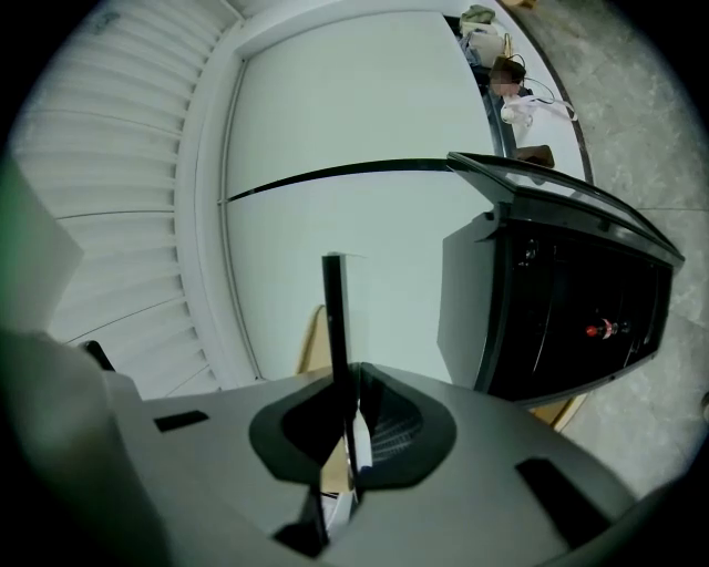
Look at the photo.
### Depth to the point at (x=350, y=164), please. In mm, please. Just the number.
850

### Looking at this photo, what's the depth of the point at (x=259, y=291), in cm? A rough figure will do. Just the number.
123

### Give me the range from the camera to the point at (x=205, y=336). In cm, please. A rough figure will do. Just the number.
119

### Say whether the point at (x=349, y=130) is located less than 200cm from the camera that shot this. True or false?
True

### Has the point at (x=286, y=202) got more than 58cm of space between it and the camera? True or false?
True

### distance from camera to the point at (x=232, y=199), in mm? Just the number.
1108

